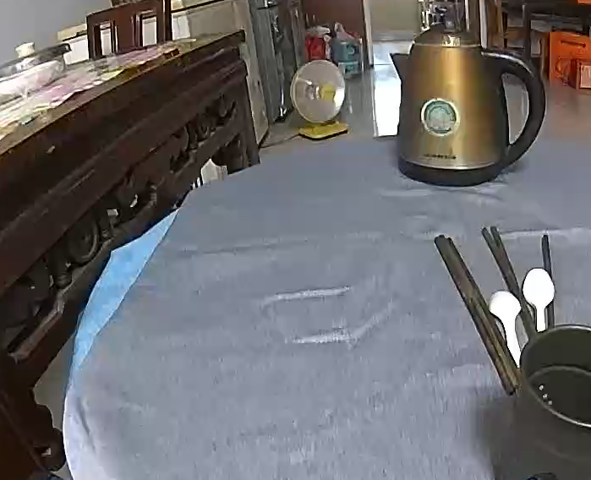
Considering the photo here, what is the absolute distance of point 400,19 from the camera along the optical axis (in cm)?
475.1

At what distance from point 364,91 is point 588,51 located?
1995 mm

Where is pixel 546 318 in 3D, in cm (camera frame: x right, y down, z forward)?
(22.1, 6.2, 41.4)

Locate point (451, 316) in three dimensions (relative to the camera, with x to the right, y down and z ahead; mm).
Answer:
(135, 64, 432)

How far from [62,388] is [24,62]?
0.74 meters

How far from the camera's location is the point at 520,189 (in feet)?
2.12

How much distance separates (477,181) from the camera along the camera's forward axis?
67.2 cm

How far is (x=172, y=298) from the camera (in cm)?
50.1

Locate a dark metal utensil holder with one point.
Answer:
(580,412)

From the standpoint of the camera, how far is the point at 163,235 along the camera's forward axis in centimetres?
63.1

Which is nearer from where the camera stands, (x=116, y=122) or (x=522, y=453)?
(x=522, y=453)

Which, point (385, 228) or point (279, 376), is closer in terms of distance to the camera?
point (279, 376)

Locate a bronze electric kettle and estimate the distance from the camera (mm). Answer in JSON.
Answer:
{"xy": [461, 111], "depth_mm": 672}

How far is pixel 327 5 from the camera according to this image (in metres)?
4.43

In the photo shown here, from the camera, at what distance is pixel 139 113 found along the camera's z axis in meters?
0.61

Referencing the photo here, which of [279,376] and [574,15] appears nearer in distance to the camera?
[279,376]

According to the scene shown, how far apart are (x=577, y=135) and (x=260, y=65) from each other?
1.85 m

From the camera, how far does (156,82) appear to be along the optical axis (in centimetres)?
65.6

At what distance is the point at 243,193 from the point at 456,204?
0.29 metres
